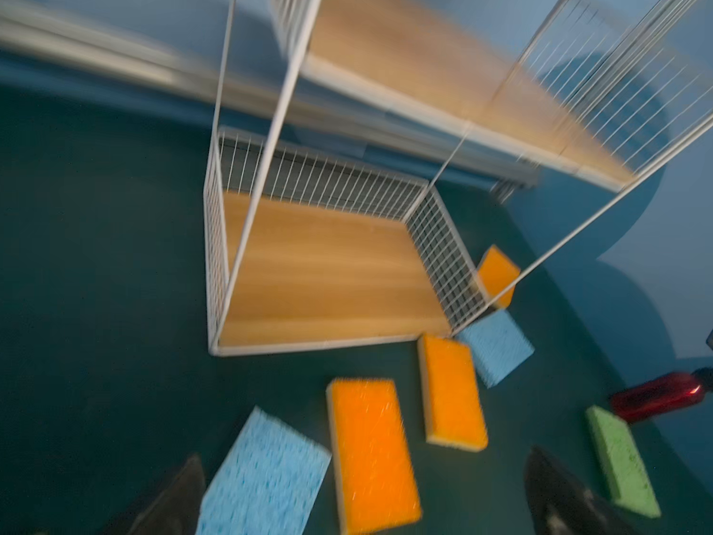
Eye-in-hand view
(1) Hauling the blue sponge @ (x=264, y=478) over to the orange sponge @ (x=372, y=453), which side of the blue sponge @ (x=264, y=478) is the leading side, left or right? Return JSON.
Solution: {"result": "right"}
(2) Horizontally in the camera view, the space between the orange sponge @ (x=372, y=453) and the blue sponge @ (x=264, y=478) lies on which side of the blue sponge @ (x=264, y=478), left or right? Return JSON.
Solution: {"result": "right"}
